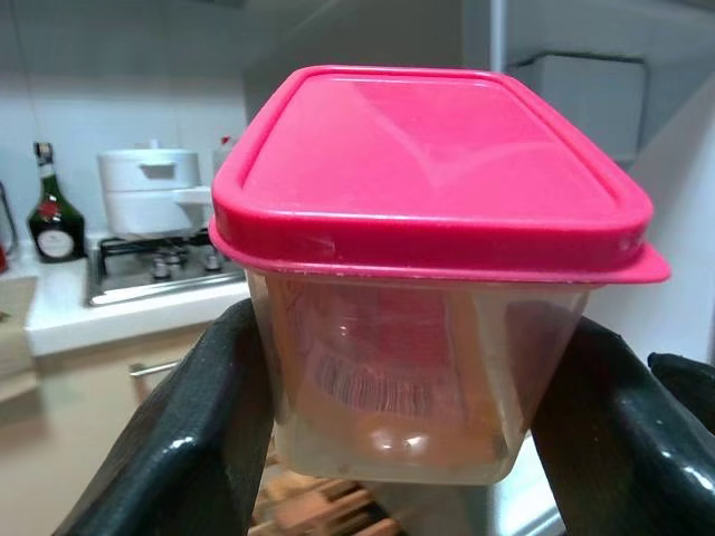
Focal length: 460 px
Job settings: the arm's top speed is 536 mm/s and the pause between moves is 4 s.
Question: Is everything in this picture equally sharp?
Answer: No, the nearest object is fairly clear while the background is softly blurred.

Question: To grasp the container at column 430, row 279, what opening width is needed?
Answer: 0.066 m

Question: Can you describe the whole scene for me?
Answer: Black gripper fingers hold a clear plastic tub with a bright pink lid in what looks like a kitchen. Behind it on the left, a white pot sits on a stove set into a white counter, with a dark green bottle nearby. Pale walls and light-coloured cabinets fill much of the background.

Question: Say the depth of the container at column 430, row 279.
Answer: 0.058 m

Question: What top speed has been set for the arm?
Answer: 536 mm/s

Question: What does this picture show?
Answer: It shows a gripper holding a pink-lidded clear plastic container in a kitchen.

